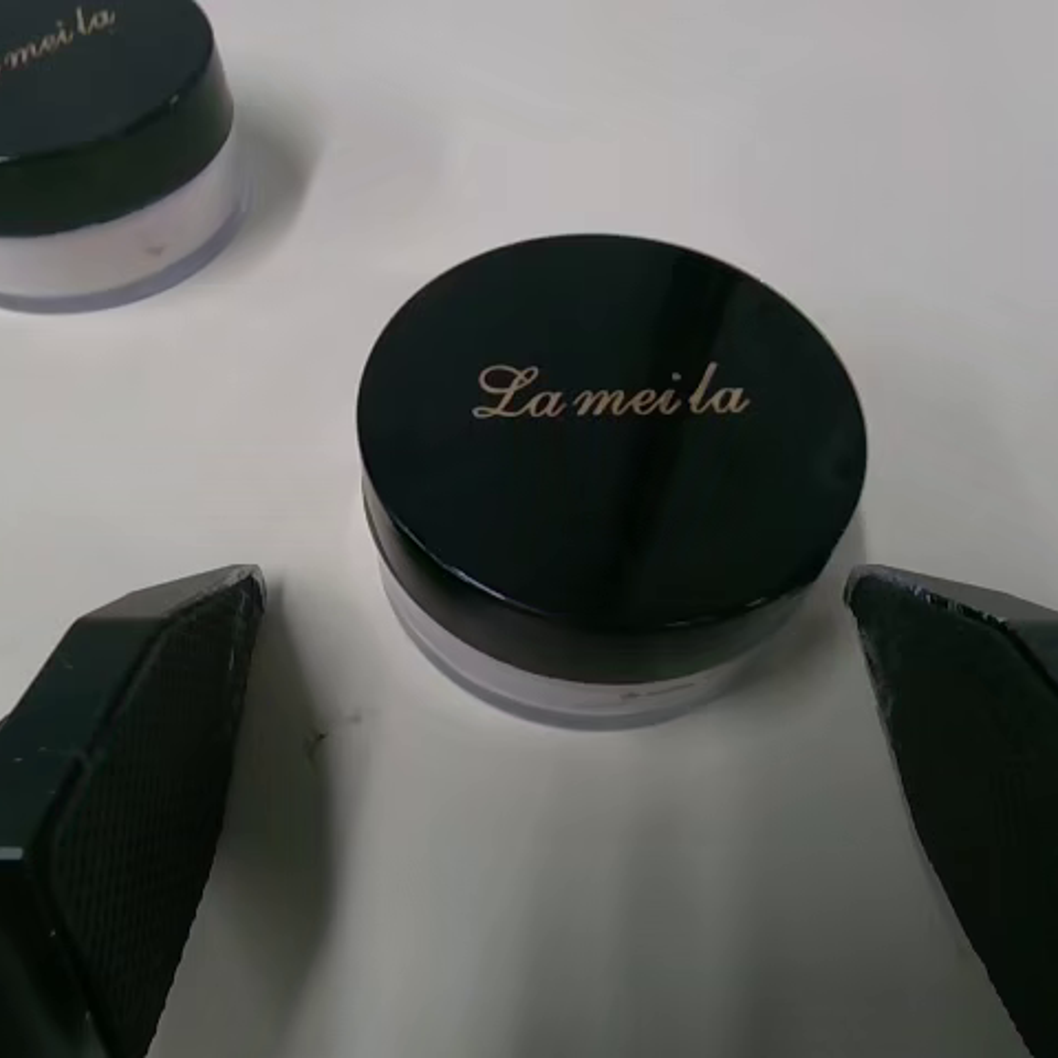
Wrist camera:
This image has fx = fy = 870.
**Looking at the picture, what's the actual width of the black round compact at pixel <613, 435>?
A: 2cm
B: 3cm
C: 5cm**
C: 5cm

